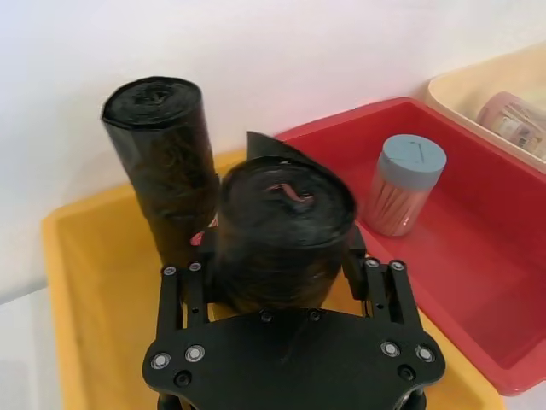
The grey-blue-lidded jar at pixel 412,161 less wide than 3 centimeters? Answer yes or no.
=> No.
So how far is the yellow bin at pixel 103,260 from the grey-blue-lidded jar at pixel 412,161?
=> 26.4 centimeters.
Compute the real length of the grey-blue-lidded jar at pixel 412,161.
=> 9.4 centimeters.
